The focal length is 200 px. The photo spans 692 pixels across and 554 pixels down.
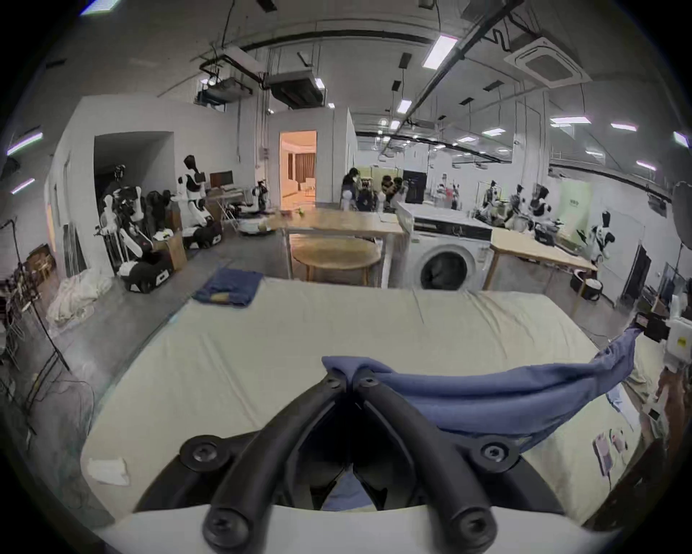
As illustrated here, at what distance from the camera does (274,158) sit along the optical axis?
17.189 feet

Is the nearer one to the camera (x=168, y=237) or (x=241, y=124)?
(x=168, y=237)

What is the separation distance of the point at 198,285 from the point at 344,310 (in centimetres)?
202.7

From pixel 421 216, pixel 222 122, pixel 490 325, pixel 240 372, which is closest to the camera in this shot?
pixel 240 372

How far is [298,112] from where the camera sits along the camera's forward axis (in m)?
4.58

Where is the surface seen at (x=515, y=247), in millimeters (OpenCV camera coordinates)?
(1243, -222, 1169)

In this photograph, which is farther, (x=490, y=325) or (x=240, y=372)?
(x=490, y=325)

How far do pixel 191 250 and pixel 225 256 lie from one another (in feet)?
2.86

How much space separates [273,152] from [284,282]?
596.3cm

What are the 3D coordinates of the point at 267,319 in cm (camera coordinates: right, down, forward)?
(-27.9, 15.0, 69.1)

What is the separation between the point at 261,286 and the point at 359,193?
2.00m

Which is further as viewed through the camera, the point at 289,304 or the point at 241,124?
the point at 241,124

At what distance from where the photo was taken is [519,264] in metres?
2.99

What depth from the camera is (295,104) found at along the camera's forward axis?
4.17 metres

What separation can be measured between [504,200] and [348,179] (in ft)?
16.09

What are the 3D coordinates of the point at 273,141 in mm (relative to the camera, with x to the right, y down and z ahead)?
(-2174, -4046, 4993)

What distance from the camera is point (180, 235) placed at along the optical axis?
2230mm

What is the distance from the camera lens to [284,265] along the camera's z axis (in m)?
2.45

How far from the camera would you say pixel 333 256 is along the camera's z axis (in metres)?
1.62

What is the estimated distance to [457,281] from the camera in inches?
53.19

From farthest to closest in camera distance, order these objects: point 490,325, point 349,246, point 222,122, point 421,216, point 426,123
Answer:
point 426,123, point 222,122, point 349,246, point 421,216, point 490,325

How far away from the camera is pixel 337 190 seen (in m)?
5.70

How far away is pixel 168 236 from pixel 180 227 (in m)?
1.93
